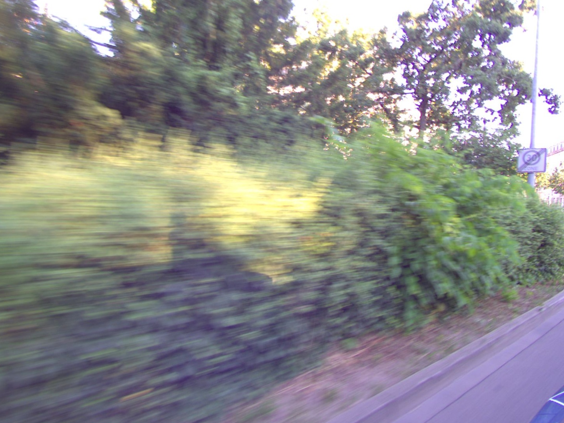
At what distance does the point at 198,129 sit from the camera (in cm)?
600

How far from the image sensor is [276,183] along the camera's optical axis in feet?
11.1

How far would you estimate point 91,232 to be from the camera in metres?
1.90

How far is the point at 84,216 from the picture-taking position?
1.99 metres

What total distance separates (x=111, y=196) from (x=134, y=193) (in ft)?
0.93

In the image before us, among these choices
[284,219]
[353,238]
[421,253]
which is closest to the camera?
[284,219]

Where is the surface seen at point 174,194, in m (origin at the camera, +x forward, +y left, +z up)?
(2.61, 0.74, 0.11)

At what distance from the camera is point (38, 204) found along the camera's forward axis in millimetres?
1979

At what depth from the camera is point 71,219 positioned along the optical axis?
2038 millimetres

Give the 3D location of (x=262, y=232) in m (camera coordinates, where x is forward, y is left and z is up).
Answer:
(2.69, 0.14, -0.14)

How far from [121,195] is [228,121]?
4.74m

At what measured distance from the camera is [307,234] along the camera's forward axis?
10.8 ft

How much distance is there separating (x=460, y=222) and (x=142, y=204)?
15.1 feet

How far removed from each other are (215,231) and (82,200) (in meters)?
0.83

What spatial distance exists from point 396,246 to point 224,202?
2.36 metres

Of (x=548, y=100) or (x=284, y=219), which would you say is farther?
(x=548, y=100)

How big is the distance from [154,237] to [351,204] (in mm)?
2082

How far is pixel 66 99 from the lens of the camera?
5.18 m

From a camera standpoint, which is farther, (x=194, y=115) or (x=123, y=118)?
(x=194, y=115)

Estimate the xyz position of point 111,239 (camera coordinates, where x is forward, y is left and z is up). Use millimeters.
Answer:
(2023, 914, -142)

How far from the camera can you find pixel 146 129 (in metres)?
6.01

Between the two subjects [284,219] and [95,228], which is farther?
[284,219]

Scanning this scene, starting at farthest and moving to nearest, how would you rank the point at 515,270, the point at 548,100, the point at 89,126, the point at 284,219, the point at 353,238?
1. the point at 548,100
2. the point at 515,270
3. the point at 89,126
4. the point at 353,238
5. the point at 284,219
